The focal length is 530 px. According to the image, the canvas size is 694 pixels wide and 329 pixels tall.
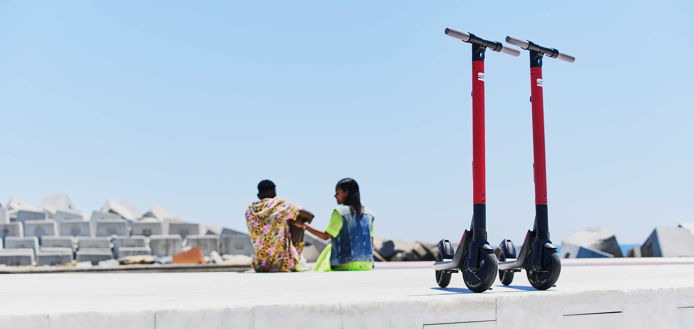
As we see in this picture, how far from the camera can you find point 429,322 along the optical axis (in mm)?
2330

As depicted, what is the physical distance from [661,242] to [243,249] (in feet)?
32.8

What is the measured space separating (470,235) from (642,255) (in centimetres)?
1185

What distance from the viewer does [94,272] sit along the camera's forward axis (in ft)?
30.2

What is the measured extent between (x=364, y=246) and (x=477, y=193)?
3.23m

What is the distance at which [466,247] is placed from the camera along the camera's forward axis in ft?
10.2

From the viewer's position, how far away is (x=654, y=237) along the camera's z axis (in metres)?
12.2

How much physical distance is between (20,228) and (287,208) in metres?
11.0

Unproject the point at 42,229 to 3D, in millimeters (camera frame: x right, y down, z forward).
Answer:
(-8050, 1714, 14055)

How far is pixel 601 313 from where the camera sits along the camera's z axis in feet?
8.86

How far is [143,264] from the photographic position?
1235 centimetres

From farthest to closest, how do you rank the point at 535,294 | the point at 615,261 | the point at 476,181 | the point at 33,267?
1. the point at 33,267
2. the point at 615,261
3. the point at 476,181
4. the point at 535,294

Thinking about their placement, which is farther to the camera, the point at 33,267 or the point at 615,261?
the point at 33,267

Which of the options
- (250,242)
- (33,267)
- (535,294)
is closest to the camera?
(535,294)

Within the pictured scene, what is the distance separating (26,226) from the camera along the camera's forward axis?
14.0 m

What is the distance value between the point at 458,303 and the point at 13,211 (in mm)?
16320

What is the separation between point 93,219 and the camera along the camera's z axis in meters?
15.5

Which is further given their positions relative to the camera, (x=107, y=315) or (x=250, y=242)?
(x=250, y=242)

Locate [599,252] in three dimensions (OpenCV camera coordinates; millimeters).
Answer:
(5689, 1989, 12008)

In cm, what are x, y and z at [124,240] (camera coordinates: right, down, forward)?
(-574, 195, 1371)

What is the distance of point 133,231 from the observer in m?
14.4

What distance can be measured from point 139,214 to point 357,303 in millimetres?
17928

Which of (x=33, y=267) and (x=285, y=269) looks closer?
(x=285, y=269)
